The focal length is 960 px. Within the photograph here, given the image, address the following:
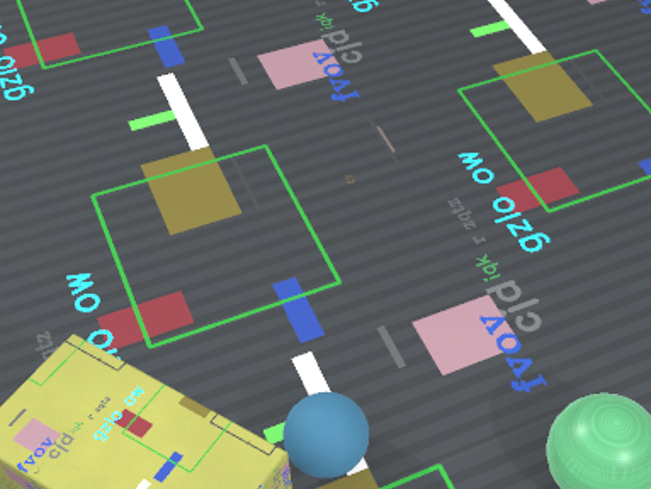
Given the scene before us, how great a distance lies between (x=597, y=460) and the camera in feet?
1.411

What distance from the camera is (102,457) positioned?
0.409 meters

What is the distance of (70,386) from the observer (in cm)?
43.2

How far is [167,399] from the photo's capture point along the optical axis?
0.426 meters

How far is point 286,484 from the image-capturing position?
425 millimetres

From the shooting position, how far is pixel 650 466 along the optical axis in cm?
43.2

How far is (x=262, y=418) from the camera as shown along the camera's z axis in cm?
50.8
